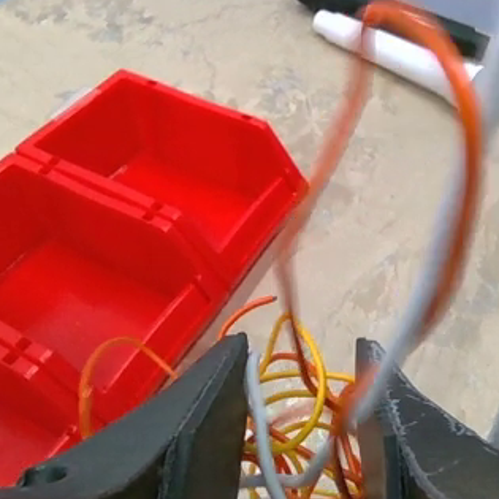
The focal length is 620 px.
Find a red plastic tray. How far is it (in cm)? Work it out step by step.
Position in the image: (184, 157)
Endpoints: (83, 100), (279, 225)
Size in the image = √((279 - 83)² + (225 - 100)²) = 232 px
Physical size ≈ 18.2 cm
Depth = focal length · physical size / size in the image = 620 · 18.2 / 232 = 48.6 cm
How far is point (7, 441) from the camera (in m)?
0.381
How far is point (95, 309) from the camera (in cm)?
44.8
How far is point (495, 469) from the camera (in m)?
0.074
